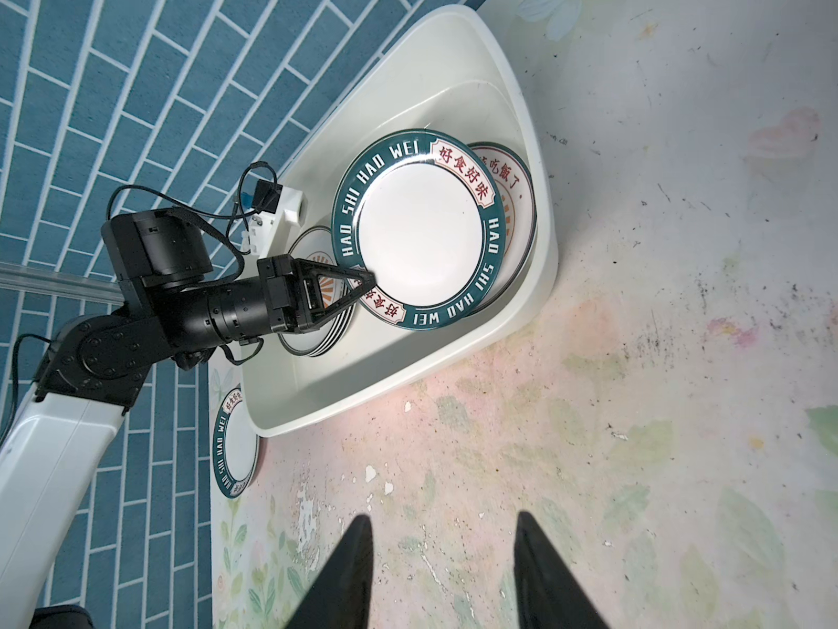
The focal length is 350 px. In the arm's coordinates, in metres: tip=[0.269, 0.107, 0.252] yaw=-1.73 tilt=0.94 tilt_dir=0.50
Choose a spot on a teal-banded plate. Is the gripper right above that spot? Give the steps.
Teal-banded plate: pixel (419, 214)
Spot straight below the gripper: (630, 453)
Offset right in the image ~ -0.147 m
Offset up in the image ~ 0.208 m
Image right, in the arm's axes = (cos(yaw), sin(yaw)) = (cos(-1.73), sin(-1.73)) = (-0.159, -0.987)
Image up, in the arm's axes = (-sin(yaw), cos(yaw)) = (0.987, -0.159)
Move = offset right * image right + offset up * image up = -0.147 * (-0.159, -0.987) + 0.208 * (0.987, -0.159) = (0.229, 0.112) m
New position = tip + move = (0.269, 0.107) + (0.229, 0.112) = (0.498, 0.219) m
Distance to move = sqrt(0.229**2 + 0.112**2) = 0.255 m
Lined up (within 0.02 m)? 0.255 >= 0.02, so no
